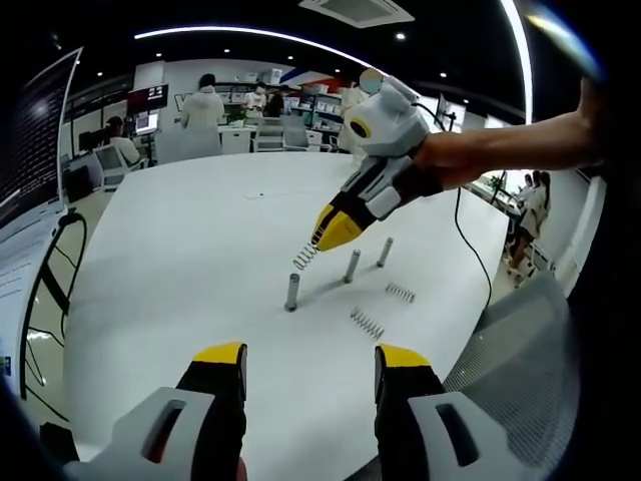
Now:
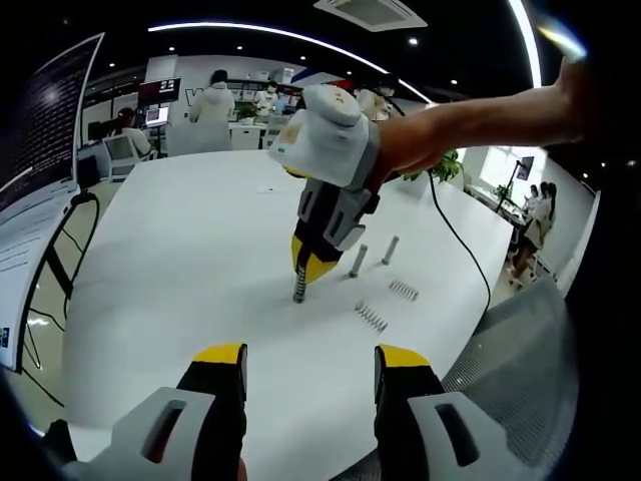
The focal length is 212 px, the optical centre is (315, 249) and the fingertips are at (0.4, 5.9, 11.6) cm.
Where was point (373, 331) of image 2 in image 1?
[369, 337]
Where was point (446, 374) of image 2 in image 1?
[448, 374]
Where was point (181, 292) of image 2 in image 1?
[177, 304]
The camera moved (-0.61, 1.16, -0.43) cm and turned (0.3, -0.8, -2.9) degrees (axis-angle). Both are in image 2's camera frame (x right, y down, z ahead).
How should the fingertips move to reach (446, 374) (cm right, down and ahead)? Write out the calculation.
Match in image 1: (448, 374)
Lens distortion: too large to triangulate
Estimated depth ≈ 21.0 cm
Right of the camera ≈ 17.8 cm
Down from the camera ≈ 16.9 cm
From the fingertips = (right, down, depth) − fingertips = (17.8, 16.9, 21.0) − (0.4, 5.9, 11.6) = (17.4, 11.0, 9.4) cm
Is that point where the fingertips would close? no
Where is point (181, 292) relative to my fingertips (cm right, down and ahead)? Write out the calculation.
Match in image 1: (177, 304)
Lens distortion: too large to triangulate
Estimated depth ≈ 24.7 cm
Right of the camera ≈ -18.5 cm
Down from the camera ≈ 5.9 cm
From the fingertips = (right, down, depth) − fingertips = (-18.5, 5.9, 24.7) − (0.4, 5.9, 11.6) = (-18.9, 0.0, 13.1) cm
Is that point where the fingertips would close? no
